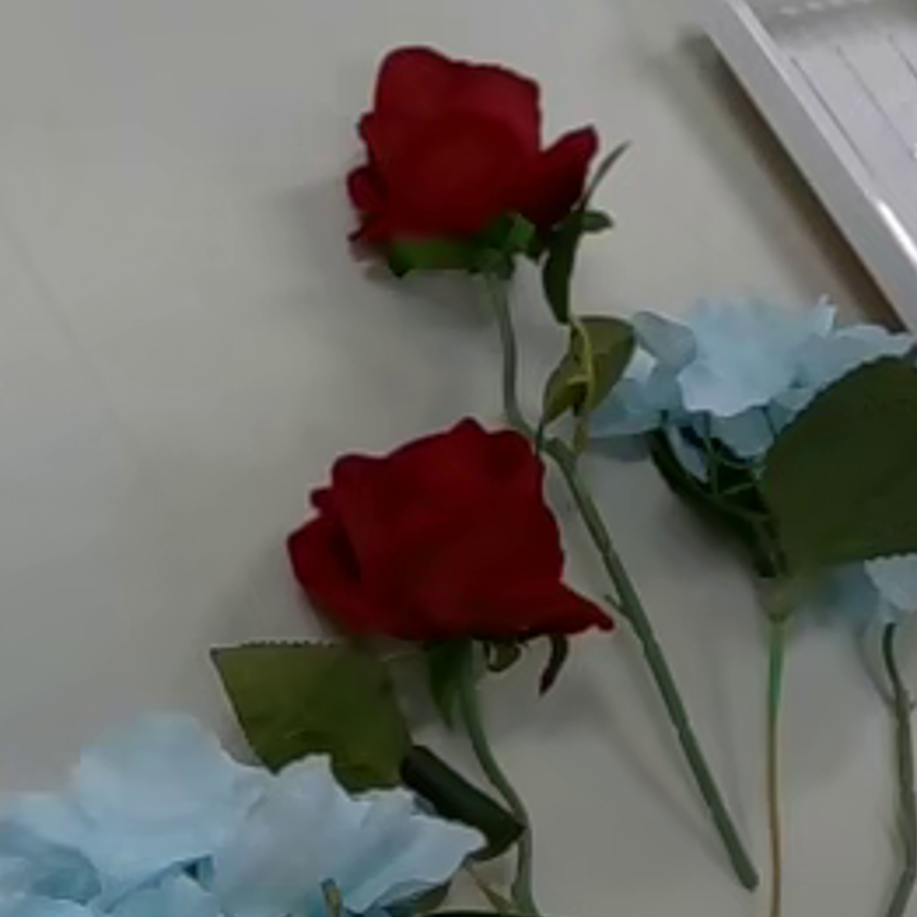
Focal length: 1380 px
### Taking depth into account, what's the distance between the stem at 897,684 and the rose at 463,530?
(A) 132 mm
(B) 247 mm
B

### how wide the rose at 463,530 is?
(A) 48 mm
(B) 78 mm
B

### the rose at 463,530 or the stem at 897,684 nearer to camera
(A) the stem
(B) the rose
B

